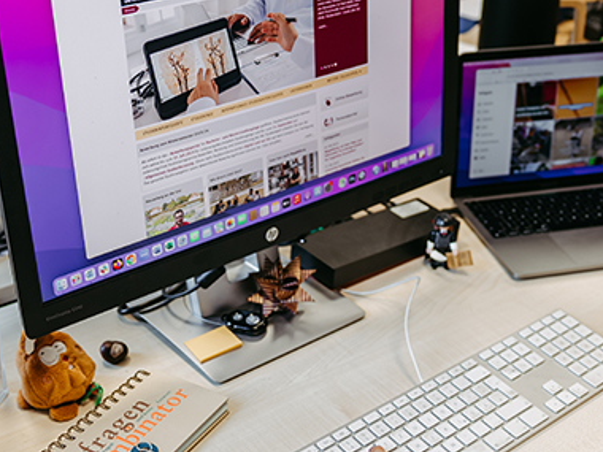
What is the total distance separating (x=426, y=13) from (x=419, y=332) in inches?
14.3

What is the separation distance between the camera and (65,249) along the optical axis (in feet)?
2.58

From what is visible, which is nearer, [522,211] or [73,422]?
[73,422]

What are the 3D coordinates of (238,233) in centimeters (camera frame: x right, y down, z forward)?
(-7, 1, 90)

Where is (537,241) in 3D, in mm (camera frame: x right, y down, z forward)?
(315, 21, 1127)

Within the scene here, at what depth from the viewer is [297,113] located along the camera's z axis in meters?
0.89

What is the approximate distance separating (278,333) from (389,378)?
142mm

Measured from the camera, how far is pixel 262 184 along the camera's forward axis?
2.94 feet

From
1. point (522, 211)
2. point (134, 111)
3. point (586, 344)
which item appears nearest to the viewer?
point (134, 111)

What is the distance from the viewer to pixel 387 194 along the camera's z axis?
102cm

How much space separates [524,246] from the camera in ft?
3.67

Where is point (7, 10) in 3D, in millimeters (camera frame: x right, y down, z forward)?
(-235, -173, 681)

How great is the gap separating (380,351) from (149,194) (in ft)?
1.04

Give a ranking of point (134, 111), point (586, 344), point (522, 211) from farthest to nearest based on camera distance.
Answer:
point (522, 211) → point (586, 344) → point (134, 111)

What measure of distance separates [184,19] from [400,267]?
1.54 ft

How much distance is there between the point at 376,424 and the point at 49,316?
0.33m

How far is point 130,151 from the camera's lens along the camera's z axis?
787 mm

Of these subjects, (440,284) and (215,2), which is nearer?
(215,2)

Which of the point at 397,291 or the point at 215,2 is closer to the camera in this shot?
the point at 215,2

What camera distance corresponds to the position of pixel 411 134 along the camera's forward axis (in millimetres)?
1009

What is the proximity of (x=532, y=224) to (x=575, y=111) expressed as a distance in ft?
0.58

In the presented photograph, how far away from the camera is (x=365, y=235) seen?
110 cm

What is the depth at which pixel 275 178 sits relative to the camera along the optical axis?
0.90 metres
